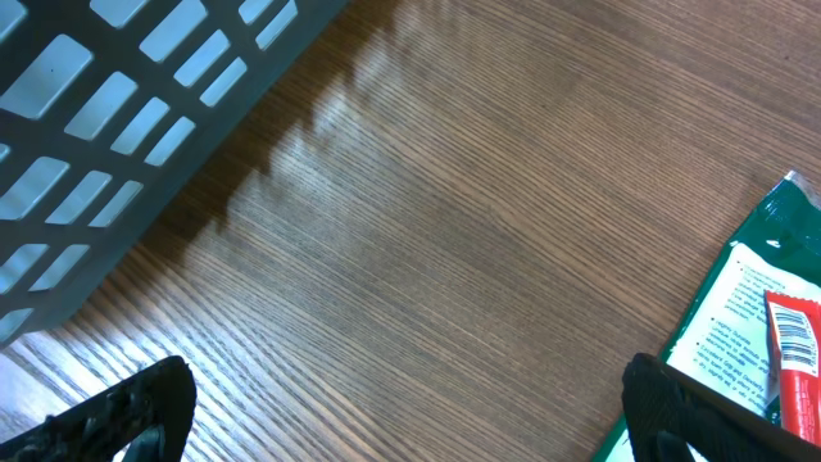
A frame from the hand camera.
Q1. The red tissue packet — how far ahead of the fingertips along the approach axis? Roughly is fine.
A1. 9 cm

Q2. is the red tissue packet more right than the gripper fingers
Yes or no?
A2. yes

